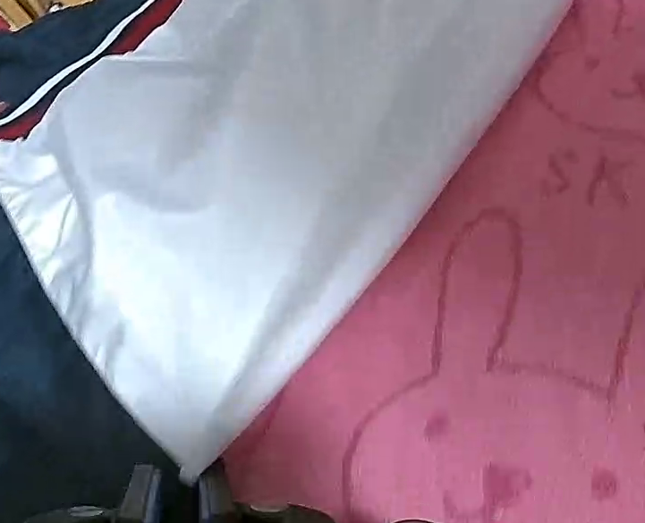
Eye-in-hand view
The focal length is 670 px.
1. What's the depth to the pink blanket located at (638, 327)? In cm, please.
14.0 cm.
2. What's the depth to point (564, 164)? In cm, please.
18.1 cm.
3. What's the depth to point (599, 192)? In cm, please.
16.9 cm.
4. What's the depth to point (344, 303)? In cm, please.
18.0 cm.
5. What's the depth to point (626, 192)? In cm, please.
16.5 cm.
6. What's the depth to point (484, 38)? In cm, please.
20.5 cm.
